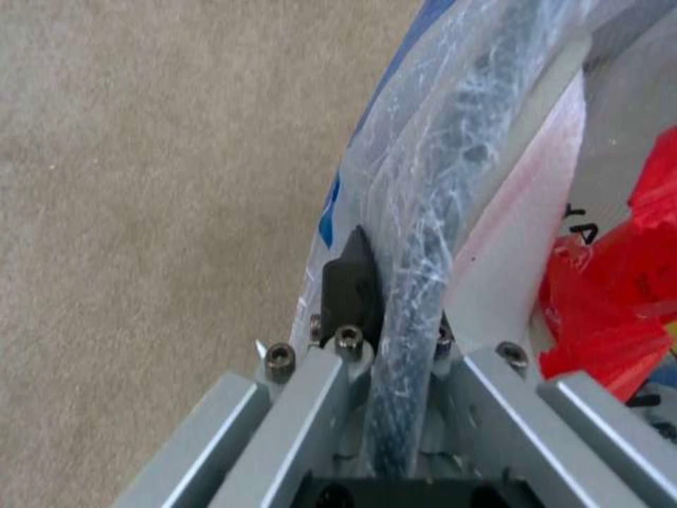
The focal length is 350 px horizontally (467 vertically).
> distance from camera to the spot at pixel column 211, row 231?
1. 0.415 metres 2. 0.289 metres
1
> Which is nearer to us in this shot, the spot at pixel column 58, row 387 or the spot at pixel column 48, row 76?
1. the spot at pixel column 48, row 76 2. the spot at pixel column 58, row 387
2
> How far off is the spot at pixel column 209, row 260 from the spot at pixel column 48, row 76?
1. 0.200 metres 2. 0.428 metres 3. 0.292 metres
3
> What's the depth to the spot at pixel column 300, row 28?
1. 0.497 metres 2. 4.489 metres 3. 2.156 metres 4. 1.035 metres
1
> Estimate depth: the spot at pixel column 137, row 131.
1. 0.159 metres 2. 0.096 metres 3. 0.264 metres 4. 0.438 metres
4
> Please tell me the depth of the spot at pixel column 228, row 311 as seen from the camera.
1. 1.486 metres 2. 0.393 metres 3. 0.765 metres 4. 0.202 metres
2
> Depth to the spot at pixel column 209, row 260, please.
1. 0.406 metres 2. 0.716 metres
1
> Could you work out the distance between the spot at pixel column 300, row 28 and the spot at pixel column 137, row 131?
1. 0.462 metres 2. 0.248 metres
2
